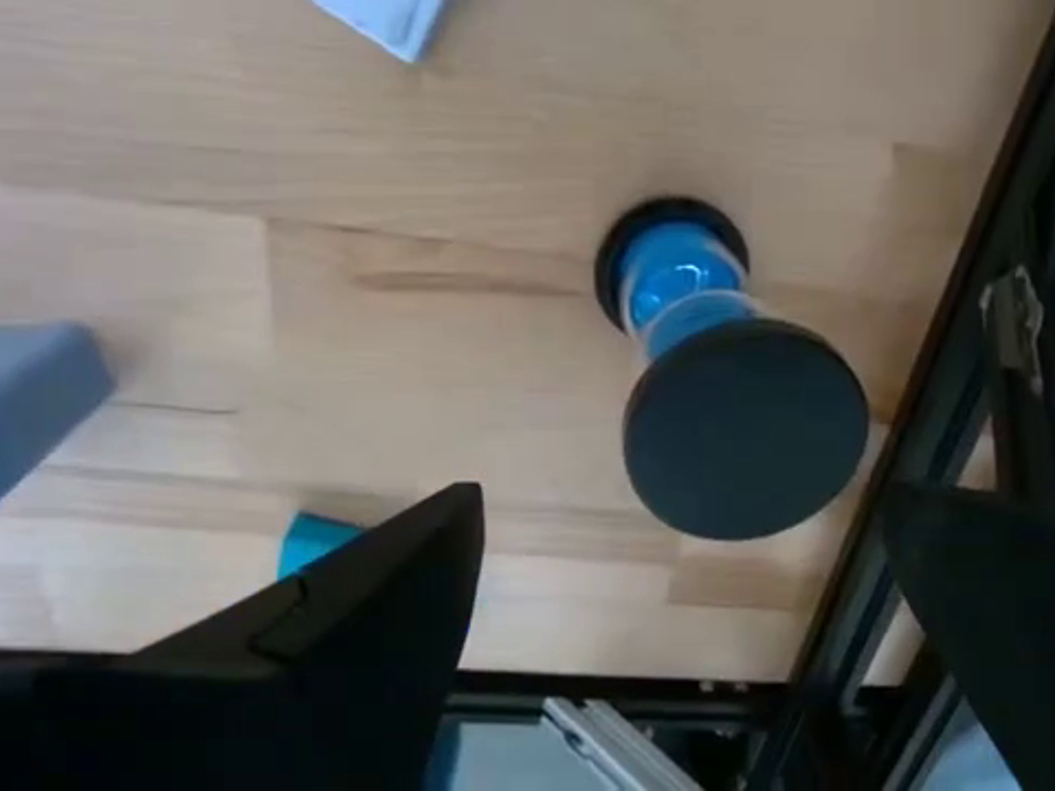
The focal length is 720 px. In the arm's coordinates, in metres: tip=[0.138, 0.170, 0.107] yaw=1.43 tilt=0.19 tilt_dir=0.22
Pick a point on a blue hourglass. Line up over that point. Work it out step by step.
Blue hourglass: pixel (711, 385)
Where the gripper would land: (678, 443)
Offset right in the picture: about 0.005 m
Offset up in the picture: about 0.012 m
Picture right, in the arm's axes = (cos(yaw), sin(yaw)) = (cos(1.43), sin(1.43)) = (0.140, 0.990)
Picture up, in the arm's axes = (-sin(yaw), cos(yaw)) = (-0.990, 0.140)
Move = offset right * picture right + offset up * picture up = 0.005 * (0.140, 0.990) + 0.012 * (-0.990, 0.140) = (-0.011, 0.007) m
Target = tip + move = (0.138, 0.170) + (-0.011, 0.007) = (0.127, 0.177) m
Length of the move = sqrt((-0.011)^2 + 0.007^2) = 0.013 m
Lined up before the move (within 0.02 m)? 0.013 < 0.02, so yes
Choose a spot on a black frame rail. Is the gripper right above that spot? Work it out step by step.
Black frame rail: pixel (981, 286)
Where the gripper would land: (678, 443)
Offset right in the picture: about 0.103 m
Offset up in the picture: about -0.008 m, ignoring height (the point only appears above the landing spot because of the viewpoint)
Picture right, in the arm's axes = (cos(yaw), sin(yaw)) = (cos(1.43), sin(1.43)) = (0.140, 0.990)
Picture up, in the arm's axes = (-sin(yaw), cos(yaw)) = (-0.990, 0.140)
Move = offset right * picture right + offset up * picture up = 0.103 * (0.140, 0.990) + (-0.008) * (-0.990, 0.140) = (0.022, 0.101) m
Target = tip + move = (0.138, 0.170) + (0.022, 0.101) = (0.160, 0.271) m
Length of the move = sqrt(0.022^2 + 0.101^2) = 0.103 m
Lined up (within 0.02 m)? 0.103 >= 0.02, so no
